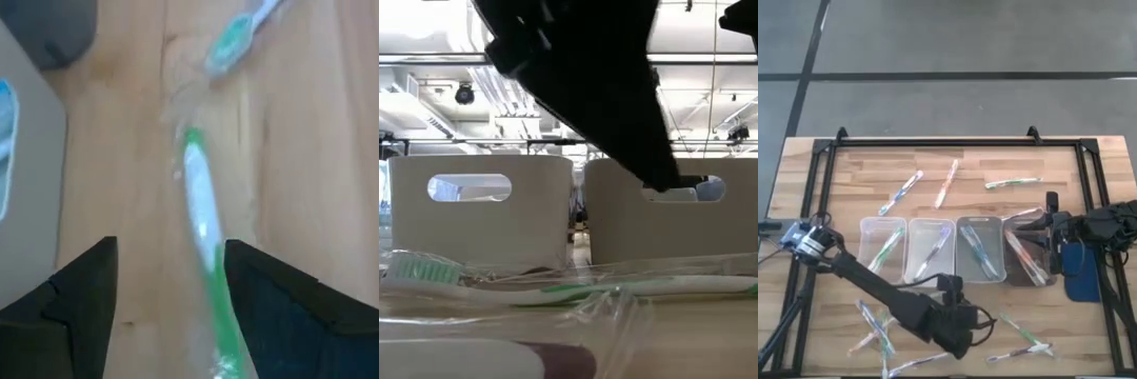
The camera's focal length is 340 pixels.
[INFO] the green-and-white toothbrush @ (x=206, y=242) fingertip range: 0.055 metres
